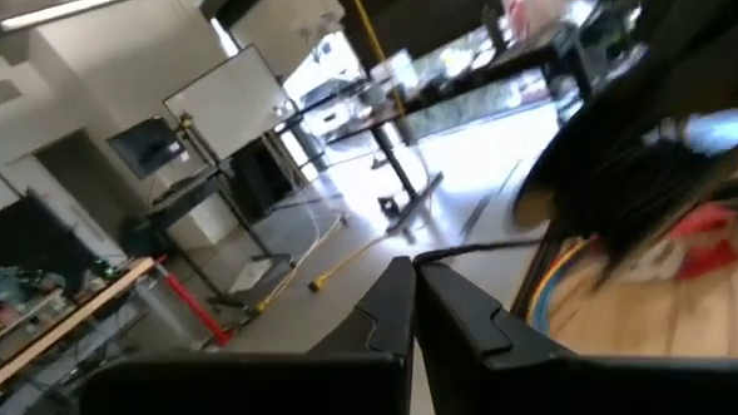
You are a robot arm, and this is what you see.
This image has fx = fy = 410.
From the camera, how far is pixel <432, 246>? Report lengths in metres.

Roughly 2.47 meters.

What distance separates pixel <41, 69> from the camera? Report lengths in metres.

Roughly 3.41 meters.

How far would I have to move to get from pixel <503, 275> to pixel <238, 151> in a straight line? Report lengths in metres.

Roughly 3.30 meters.

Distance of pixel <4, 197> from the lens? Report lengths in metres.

Roughly 2.87 meters.

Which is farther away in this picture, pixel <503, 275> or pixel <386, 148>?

Pixel <386, 148>.

